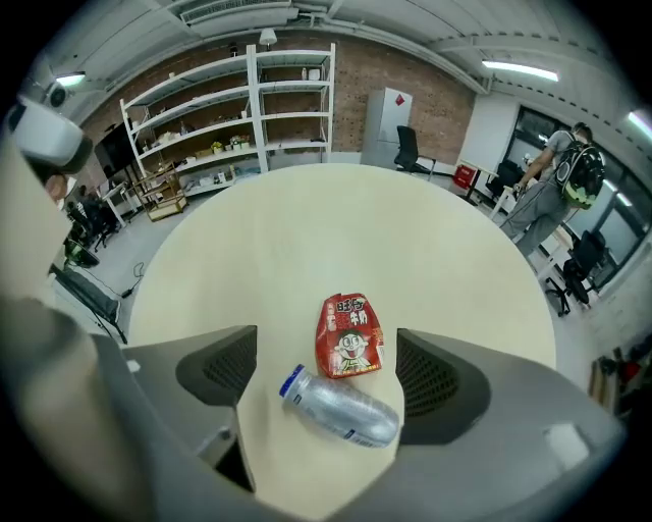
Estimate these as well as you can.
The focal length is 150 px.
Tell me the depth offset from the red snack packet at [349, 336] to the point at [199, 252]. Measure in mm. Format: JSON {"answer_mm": 105}
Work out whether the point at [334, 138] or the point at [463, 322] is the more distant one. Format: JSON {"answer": "point at [334, 138]"}
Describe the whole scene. A gripper reaches over a round pale table, with a clear bottle with a blue cap and a red packet with a cartoon face near its jaws. Behind the table is a large room with white shelves against a brick wall, a grey cabinet or fridge, and office chairs. On the right, a person wearing a backpack stands facing away by some desks.
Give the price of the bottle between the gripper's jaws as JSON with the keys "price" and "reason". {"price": null, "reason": "The photo doesn't show what the bottle cost."}
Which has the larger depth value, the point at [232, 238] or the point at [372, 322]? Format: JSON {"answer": "point at [232, 238]"}
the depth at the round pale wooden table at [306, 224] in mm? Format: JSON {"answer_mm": 326}
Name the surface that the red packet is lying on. It is lying on a round, pale tabletop.
